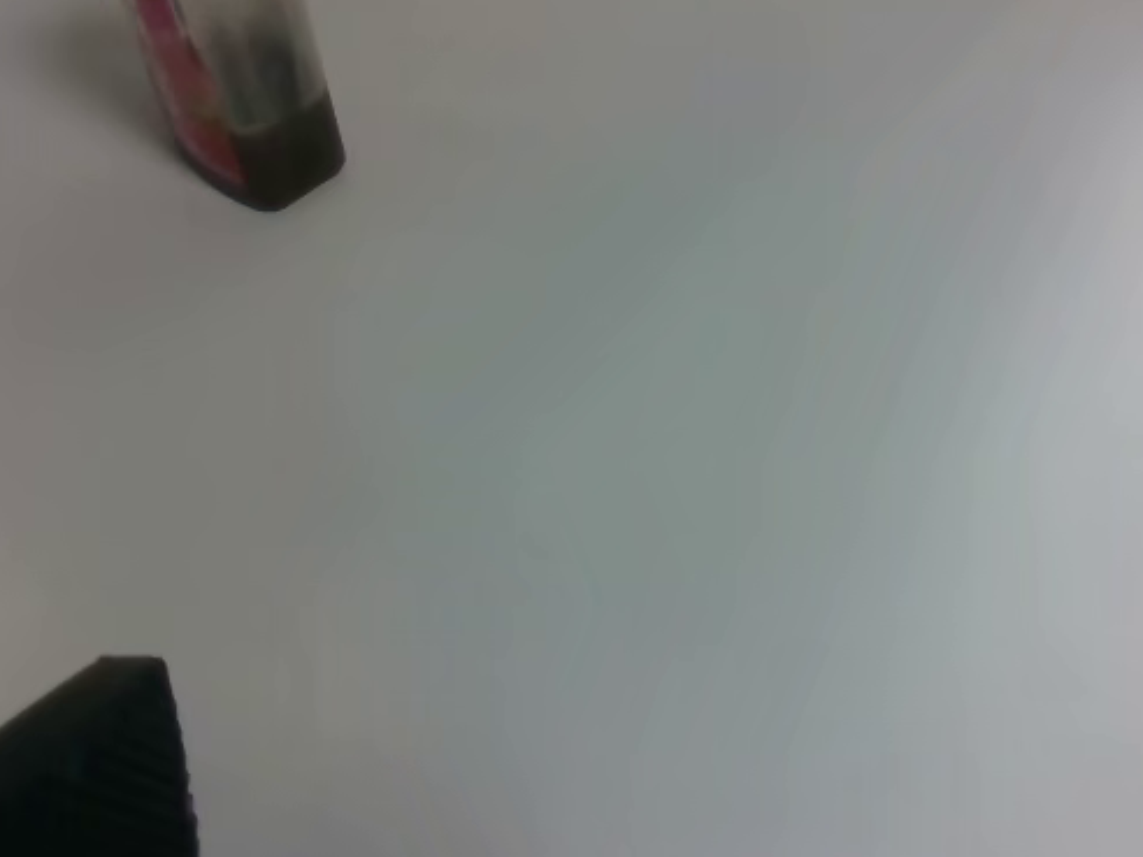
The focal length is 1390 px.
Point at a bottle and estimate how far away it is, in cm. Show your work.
Position in the image: (219, 26)
Endpoints: (141, 46), (303, 4)
Size in pixels = sqrt((303 - 141)^2 + (46 - 4)^2) = 167 px
True size ≈ 5.3 cm
Depth = focal length * true size / size in pixels = 1390 * 5.3 / 167 = 44.1 cm
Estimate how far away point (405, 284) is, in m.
0.445
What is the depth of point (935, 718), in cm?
35.2
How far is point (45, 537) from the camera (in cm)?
38.3
